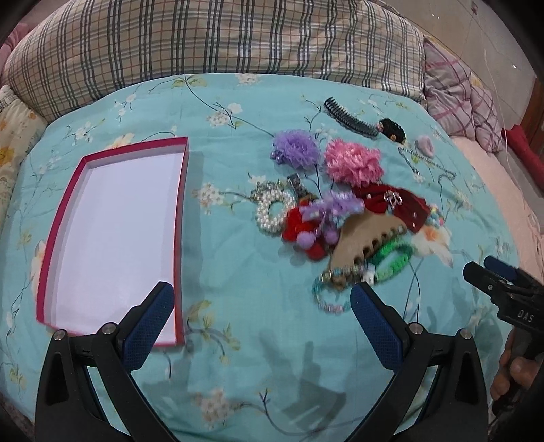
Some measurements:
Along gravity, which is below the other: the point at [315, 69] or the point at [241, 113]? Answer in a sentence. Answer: The point at [241, 113] is lower.
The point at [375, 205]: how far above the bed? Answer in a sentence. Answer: It's 3.6 centimetres up.
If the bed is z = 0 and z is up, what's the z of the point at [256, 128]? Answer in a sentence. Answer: It's 1.7 centimetres up.
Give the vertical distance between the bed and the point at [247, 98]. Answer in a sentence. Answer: Its height is 4.1 centimetres.
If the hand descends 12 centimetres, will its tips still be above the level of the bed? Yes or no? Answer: No
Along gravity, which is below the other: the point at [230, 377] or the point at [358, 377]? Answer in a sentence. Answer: It's the point at [230, 377].
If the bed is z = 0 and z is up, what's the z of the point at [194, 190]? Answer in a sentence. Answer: It's 0.0 centimetres up.
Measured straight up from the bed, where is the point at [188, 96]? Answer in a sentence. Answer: Its height is 4.7 centimetres.
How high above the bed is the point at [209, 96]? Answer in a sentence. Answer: Its height is 4.4 centimetres.
